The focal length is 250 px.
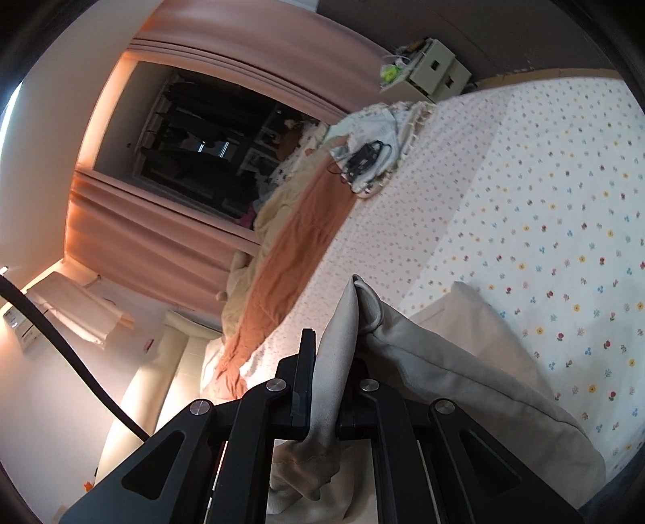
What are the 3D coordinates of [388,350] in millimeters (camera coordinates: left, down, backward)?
(-33, 41, -114)

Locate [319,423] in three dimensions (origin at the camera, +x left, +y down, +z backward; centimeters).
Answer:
(0.0, 5.3, -7.4)

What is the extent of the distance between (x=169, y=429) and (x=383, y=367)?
9.9cm

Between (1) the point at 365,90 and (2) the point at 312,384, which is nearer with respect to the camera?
(2) the point at 312,384

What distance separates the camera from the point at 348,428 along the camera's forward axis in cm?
7.1

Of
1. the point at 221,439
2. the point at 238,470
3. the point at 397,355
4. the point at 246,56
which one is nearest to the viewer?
the point at 238,470

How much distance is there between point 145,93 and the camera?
146.6 cm

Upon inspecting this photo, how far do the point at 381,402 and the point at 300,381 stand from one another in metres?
0.03

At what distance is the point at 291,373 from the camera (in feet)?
0.32

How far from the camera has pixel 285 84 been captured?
53.43 inches

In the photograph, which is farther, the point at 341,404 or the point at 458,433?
the point at 341,404

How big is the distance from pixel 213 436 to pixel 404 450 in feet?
0.19

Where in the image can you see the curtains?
[133,242]

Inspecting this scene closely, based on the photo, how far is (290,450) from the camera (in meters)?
0.08

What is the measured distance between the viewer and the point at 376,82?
4.617ft

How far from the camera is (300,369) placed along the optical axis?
9.7cm

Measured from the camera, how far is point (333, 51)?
1.28 meters

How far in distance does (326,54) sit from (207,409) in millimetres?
1914
